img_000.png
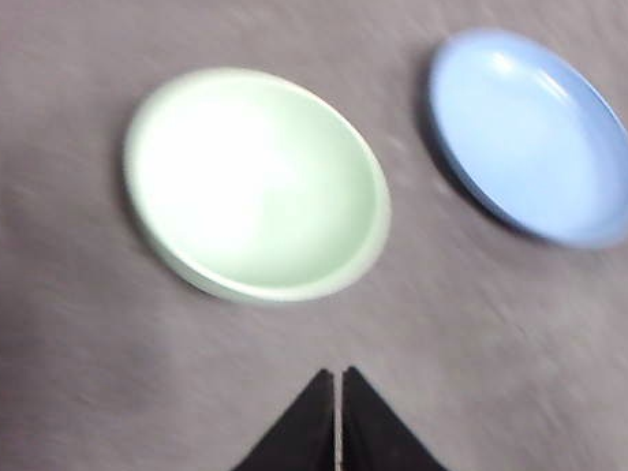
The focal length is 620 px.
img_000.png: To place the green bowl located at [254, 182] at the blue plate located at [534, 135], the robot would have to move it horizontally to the right in the image.
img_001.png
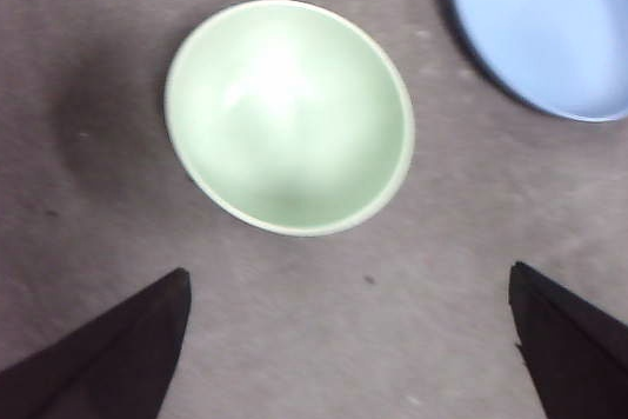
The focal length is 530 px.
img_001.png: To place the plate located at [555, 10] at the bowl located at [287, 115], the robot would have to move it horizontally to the left in the image.
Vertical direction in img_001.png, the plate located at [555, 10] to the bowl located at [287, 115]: down.
